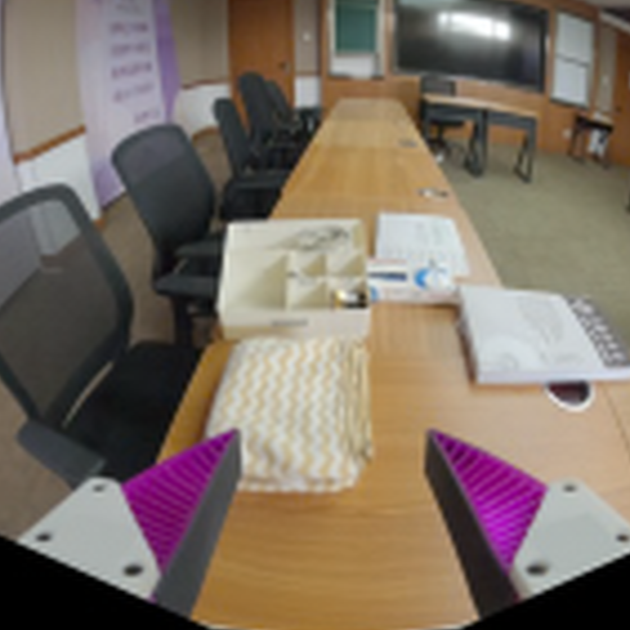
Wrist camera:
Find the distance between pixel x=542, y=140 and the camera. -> 4.817 meters
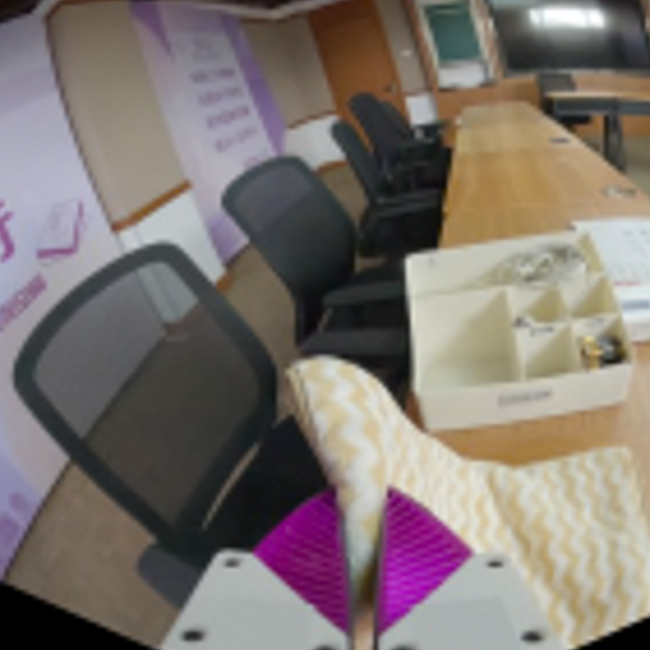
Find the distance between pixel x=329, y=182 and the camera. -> 4.869 meters
